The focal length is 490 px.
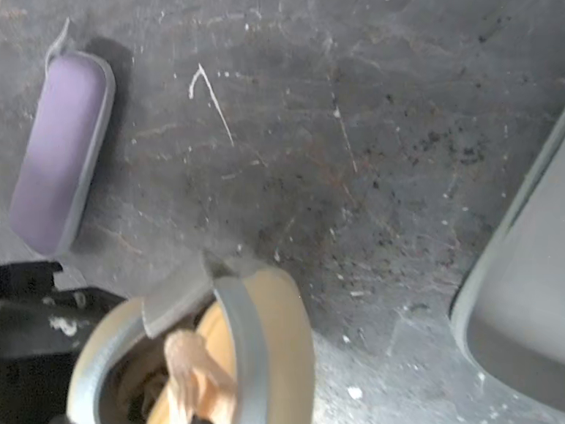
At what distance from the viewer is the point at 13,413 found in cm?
17.4

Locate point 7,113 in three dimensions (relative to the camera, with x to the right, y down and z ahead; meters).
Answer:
(-0.314, -0.104, 0.501)

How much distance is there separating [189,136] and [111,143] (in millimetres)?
89

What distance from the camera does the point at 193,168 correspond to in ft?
1.228

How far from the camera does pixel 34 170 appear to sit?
404 mm

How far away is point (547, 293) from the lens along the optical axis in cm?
28.0

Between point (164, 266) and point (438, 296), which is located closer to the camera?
point (438, 296)

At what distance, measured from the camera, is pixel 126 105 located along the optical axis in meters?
0.408

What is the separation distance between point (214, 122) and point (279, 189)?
7.1cm

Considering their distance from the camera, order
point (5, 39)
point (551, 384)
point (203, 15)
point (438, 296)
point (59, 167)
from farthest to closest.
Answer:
1. point (5, 39)
2. point (59, 167)
3. point (203, 15)
4. point (438, 296)
5. point (551, 384)

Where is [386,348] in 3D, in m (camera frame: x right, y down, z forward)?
(0.052, 0.070, 0.314)

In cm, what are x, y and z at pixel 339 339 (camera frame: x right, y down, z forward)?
(2.9, 7.0, 32.5)

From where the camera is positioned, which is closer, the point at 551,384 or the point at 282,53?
the point at 551,384

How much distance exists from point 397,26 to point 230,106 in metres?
0.118

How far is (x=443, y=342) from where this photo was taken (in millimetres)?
300

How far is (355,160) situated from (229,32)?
0.423 ft

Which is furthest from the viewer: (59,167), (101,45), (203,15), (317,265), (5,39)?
(5,39)

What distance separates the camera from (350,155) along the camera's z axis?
321 millimetres

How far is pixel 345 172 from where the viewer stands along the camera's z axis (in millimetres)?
322

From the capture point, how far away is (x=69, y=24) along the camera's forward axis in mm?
445

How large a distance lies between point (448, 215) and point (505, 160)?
3.7 cm

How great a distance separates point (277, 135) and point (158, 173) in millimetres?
109

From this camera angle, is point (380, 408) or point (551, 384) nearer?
point (551, 384)
